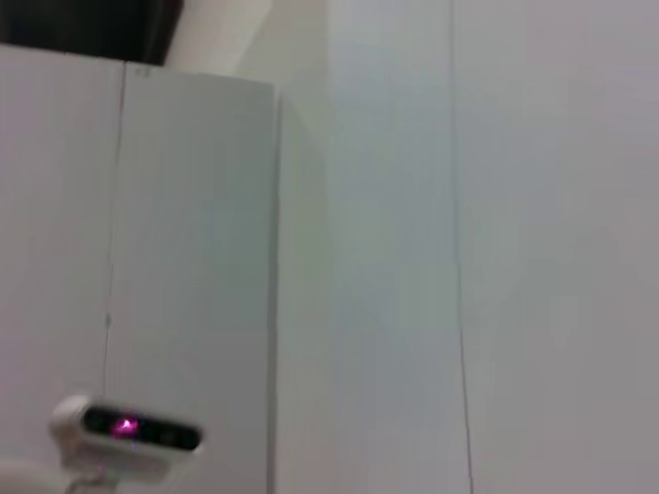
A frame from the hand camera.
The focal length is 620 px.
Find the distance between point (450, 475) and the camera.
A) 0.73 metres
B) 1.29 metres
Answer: A)
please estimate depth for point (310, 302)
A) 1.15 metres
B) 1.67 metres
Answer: A)
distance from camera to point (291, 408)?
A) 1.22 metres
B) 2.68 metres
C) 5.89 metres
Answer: A)
